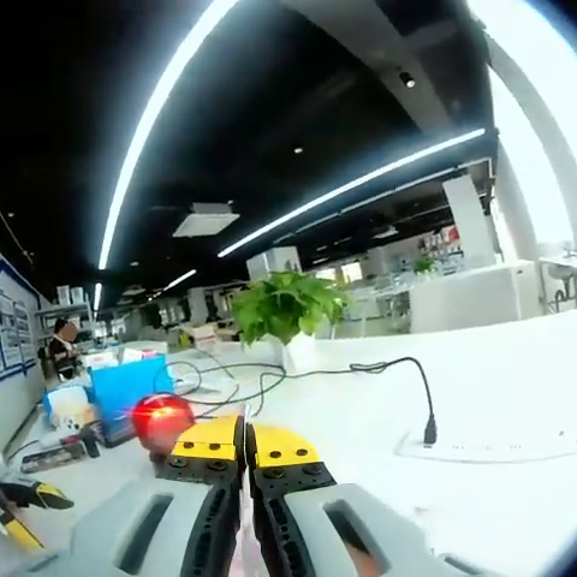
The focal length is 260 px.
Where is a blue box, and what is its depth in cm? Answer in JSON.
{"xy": [119, 385], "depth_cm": 54.7}
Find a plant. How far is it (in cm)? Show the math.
Location: (285, 305)
Edge pixels: (239, 324), (333, 288)
Size in the image = sqrt((333 - 239)^2 + (324 - 288)^2) = 101 px
True size ≈ 29.2 cm
Distance from the camera = focal length * true size / size in the image = 260 * 29.2 / 101 = 75.2 cm
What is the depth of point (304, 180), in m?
3.45
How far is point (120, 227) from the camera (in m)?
3.76
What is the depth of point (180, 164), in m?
2.64
